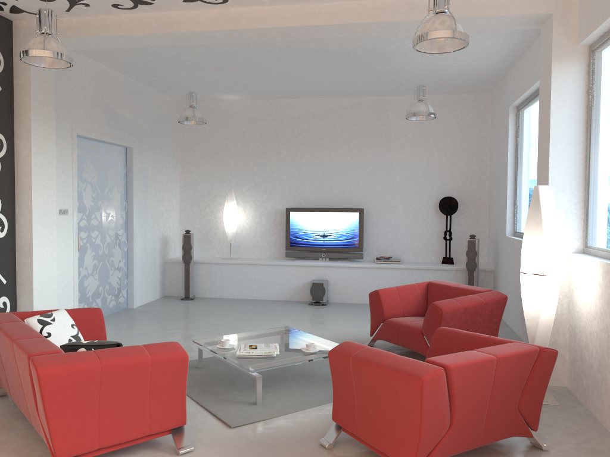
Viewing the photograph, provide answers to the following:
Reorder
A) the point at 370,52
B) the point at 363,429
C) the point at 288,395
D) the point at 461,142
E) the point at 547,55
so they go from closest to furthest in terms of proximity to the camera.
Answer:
the point at 363,429
the point at 288,395
the point at 547,55
the point at 370,52
the point at 461,142

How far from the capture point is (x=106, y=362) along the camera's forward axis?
310cm

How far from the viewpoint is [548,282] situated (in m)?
4.25

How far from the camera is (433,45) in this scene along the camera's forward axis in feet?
12.4

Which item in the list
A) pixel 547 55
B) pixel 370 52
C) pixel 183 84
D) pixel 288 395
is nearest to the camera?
pixel 288 395

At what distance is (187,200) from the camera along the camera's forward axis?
386 inches

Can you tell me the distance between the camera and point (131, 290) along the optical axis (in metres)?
8.13

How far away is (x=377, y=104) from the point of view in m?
9.14

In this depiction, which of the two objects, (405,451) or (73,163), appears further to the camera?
(73,163)

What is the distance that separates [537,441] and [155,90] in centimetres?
762

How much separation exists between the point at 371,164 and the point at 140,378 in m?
6.64

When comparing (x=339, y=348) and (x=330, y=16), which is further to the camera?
(x=330, y=16)

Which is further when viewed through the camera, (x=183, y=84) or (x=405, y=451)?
(x=183, y=84)

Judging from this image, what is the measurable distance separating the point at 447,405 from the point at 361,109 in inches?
274

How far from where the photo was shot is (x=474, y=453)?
342 cm

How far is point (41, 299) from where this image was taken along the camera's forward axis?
5.73m

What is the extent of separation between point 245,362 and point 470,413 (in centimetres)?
198

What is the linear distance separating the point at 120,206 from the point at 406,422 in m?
6.13

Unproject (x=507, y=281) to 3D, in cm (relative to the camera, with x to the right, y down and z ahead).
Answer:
(279, 73, 727)

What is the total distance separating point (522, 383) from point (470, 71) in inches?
208

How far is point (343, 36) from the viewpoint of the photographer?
5.30 meters

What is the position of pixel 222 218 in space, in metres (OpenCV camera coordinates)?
(-1.51, -0.18, 9.69)

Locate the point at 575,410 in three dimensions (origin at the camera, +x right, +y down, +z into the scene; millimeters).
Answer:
(2125, 1436, 4155)
